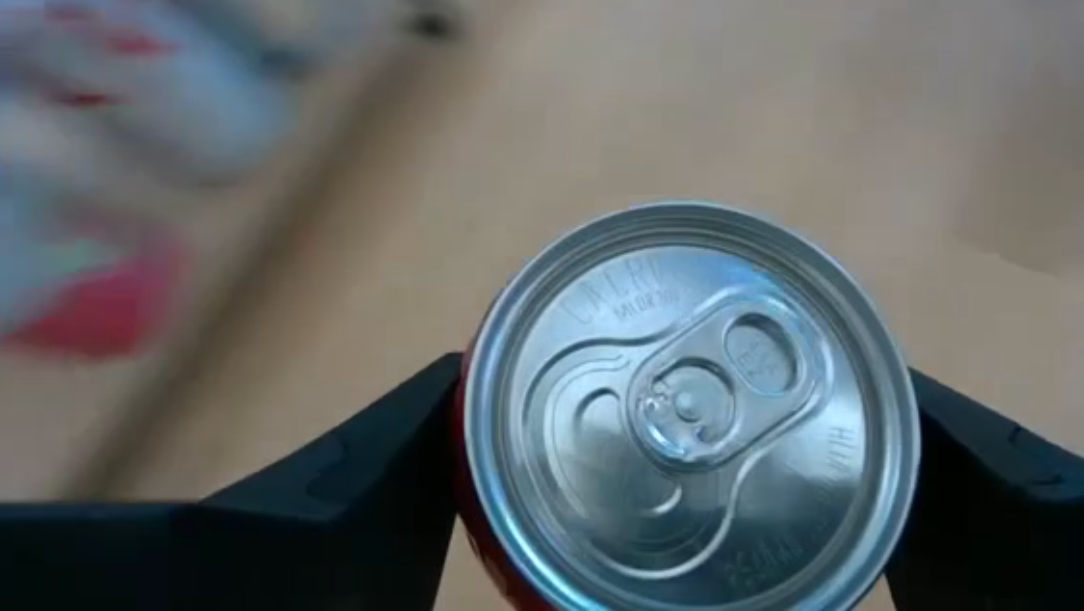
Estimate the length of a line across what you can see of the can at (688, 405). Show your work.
Real size ~ 5.6 cm
Endpoints: (459, 407), (915, 404)
Size in pixels = sqrt((915 - 459)**2 + (407 - 404)**2) = 456 px
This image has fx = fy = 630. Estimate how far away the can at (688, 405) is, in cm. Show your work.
Depth = focal length * real size / size in pixels = 630 * 5.6 / 456 = 7.7 cm
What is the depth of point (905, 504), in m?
0.071
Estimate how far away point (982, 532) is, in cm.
6.3
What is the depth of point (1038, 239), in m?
0.259
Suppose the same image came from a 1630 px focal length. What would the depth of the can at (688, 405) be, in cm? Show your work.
Depth = focal length * real size / size in pixels = 1630 * 5.6 / 456 = 20.0 cm
